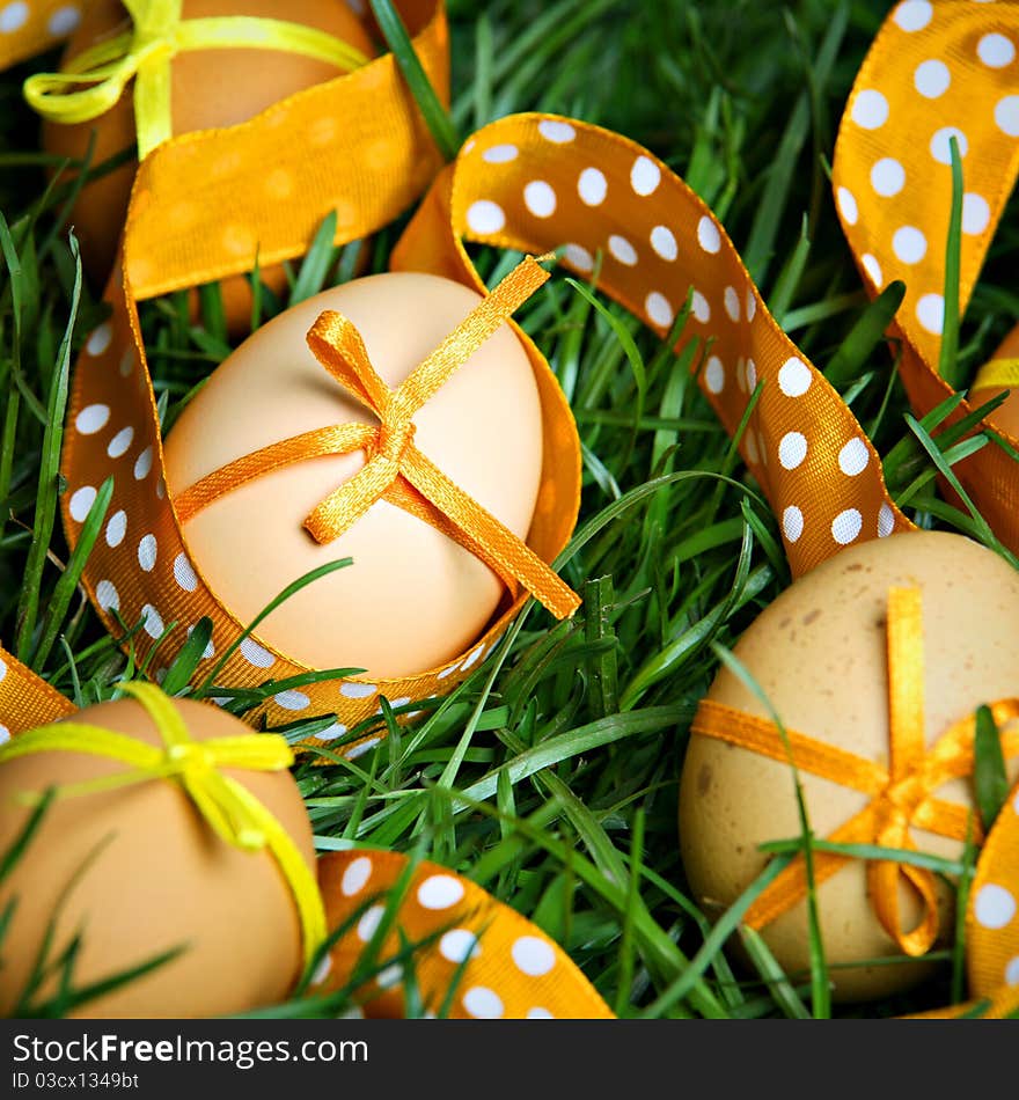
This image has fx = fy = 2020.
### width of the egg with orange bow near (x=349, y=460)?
4.4 centimetres

